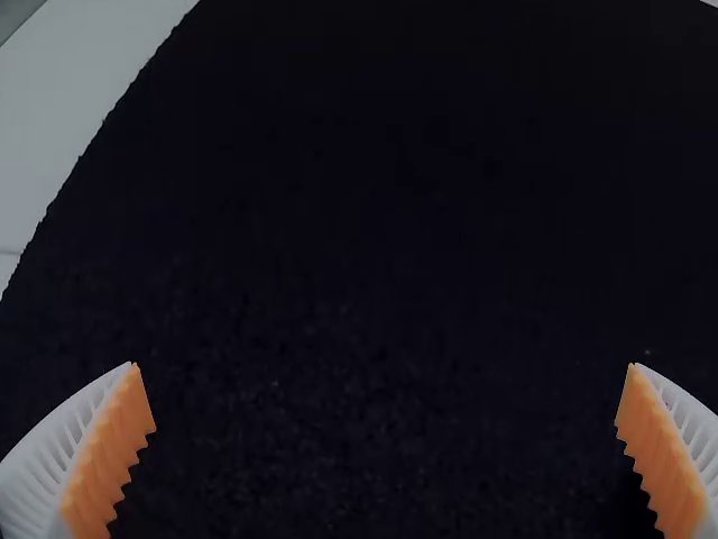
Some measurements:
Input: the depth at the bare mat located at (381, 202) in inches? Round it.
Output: Maybe 12 inches.
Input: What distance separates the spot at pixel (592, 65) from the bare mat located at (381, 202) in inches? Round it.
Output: Around 10 inches, point to point.
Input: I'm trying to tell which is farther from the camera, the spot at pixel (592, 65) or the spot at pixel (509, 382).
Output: Looks like the spot at pixel (592, 65).
